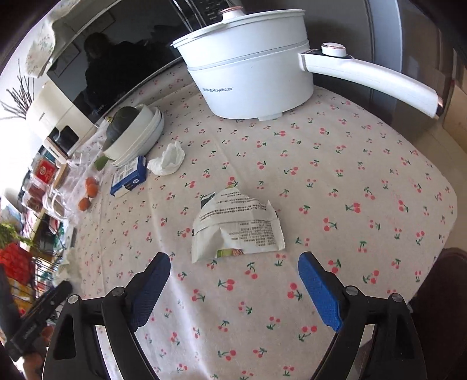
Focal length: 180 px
Depth estimate for the torn white snack wrapper at pixel (236, 226), please.
Answer: 17.7 centimeters.
Edge to edge, how wide is the torn white snack wrapper at pixel (236, 226)?
Answer: 9.3 centimeters.
